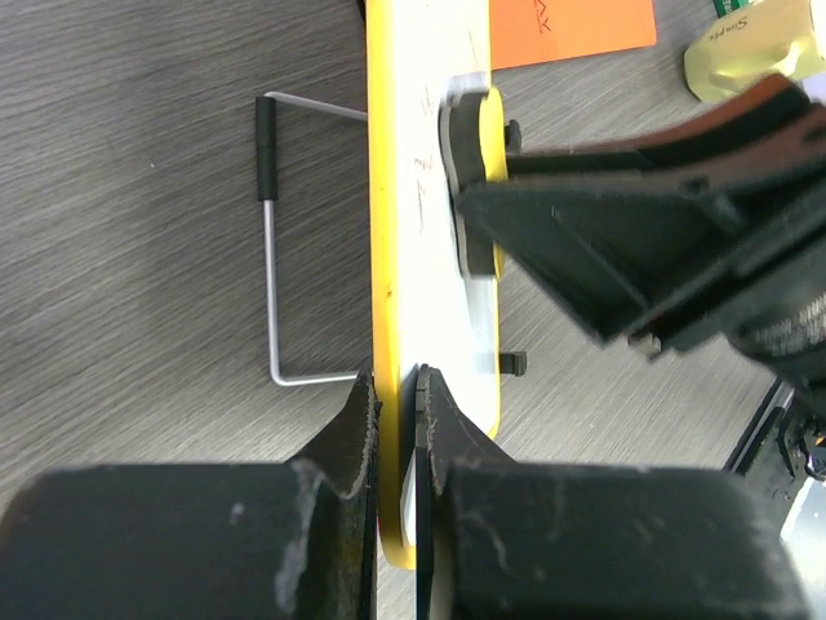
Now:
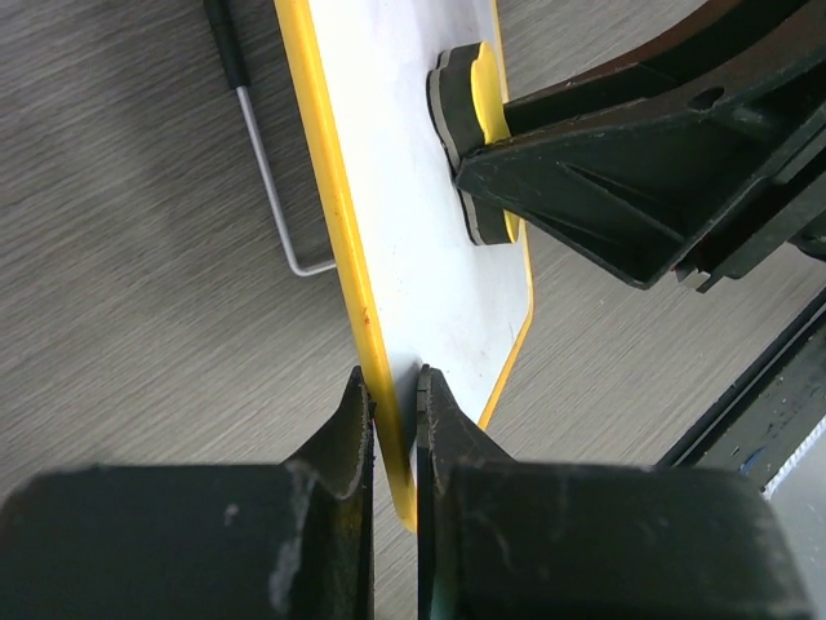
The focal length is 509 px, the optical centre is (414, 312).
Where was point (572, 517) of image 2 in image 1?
on the gripper
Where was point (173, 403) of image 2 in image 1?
hidden
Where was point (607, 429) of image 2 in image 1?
hidden
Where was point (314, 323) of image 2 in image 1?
hidden
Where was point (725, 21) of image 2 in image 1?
moved
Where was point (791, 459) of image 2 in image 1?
hidden
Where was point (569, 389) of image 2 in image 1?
hidden
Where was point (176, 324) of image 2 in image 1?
hidden
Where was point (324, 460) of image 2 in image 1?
on the gripper
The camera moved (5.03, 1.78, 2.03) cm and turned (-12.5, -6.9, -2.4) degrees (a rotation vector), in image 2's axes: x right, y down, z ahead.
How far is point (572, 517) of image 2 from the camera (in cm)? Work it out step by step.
In image 1: it moves with the camera, so can't triangulate
Estimated depth ~ 3.3 cm
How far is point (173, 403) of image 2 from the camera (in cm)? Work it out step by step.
In image 1: hidden, so can't triangulate
Estimated depth ~ 25.6 cm
